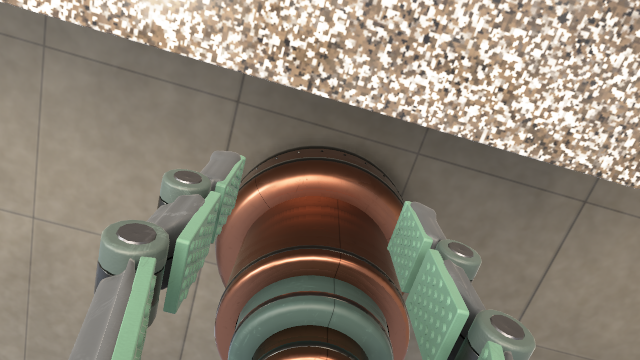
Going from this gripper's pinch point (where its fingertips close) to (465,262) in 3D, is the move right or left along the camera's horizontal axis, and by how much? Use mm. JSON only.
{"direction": "right", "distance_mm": 49}

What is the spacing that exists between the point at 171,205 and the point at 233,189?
0.139 feet

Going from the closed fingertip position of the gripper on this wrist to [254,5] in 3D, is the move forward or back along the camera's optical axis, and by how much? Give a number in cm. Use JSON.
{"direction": "forward", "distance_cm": 22.5}

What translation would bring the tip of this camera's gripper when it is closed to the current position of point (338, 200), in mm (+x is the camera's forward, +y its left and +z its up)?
(852, -44, -30)

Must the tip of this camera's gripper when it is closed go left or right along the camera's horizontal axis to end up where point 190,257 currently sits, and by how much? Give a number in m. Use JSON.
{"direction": "left", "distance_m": 0.034}

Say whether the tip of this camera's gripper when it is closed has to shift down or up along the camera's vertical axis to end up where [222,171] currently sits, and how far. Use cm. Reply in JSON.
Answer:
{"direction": "up", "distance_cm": 2.0}

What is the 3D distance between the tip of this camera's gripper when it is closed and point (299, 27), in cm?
28.0

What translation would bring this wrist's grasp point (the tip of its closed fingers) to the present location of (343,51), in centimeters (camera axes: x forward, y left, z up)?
(23.8, -2.2, 13.7)

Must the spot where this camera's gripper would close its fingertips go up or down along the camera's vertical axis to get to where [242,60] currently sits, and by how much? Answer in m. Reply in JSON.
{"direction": "up", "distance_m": 0.130}

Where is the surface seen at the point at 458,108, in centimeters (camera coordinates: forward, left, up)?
(42.7, -13.4, 6.9)

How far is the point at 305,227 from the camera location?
0.880m

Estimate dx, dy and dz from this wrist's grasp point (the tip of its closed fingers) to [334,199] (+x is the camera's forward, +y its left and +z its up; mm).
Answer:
(852, -34, -28)

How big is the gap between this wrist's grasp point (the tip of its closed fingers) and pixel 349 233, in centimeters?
72.2

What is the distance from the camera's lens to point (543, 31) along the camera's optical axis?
1.316 feet

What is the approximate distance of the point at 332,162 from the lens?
1.049 meters

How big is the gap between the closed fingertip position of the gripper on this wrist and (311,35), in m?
0.278

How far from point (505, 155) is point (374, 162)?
1.162ft

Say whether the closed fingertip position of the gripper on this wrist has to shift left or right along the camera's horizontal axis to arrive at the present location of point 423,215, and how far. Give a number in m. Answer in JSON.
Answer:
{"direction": "right", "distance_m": 0.042}

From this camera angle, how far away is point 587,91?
42.0 cm

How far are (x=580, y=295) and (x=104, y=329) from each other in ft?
5.094
